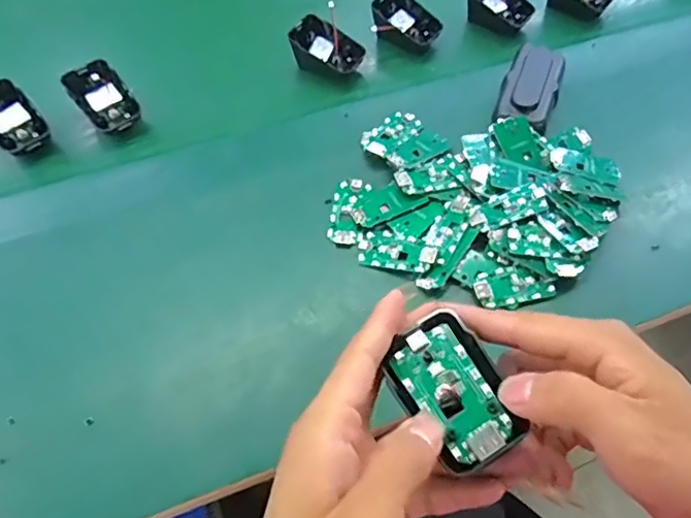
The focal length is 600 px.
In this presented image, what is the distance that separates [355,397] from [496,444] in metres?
0.061

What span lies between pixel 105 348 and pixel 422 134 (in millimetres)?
310

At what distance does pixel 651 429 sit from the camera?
212mm

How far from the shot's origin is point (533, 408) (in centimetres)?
23.4

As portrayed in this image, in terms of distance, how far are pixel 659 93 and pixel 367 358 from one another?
55.9cm

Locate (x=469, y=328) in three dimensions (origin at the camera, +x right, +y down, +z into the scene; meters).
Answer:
(0.058, 0.032, 0.272)

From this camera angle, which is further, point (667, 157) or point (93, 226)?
point (667, 157)

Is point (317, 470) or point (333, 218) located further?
point (333, 218)

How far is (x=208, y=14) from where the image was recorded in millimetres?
889

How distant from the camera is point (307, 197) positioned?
1.731 feet

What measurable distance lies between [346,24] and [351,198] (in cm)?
48.0

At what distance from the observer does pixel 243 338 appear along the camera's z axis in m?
0.476

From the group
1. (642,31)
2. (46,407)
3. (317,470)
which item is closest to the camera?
(317,470)

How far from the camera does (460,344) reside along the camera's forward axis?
271 mm

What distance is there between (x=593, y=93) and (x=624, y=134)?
0.201ft

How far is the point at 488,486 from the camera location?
0.842 ft

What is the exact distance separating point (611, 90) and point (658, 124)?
6.7cm

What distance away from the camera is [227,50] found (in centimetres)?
92.3

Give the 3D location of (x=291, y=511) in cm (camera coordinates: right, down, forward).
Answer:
(-1.8, 8.9, 22.0)

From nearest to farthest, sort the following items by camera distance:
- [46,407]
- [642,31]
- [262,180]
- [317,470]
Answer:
[317,470] < [46,407] < [262,180] < [642,31]

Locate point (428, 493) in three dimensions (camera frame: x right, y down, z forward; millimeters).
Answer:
(37, 102, 260)

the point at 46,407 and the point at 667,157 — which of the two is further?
the point at 667,157

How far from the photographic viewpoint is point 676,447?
0.210 m
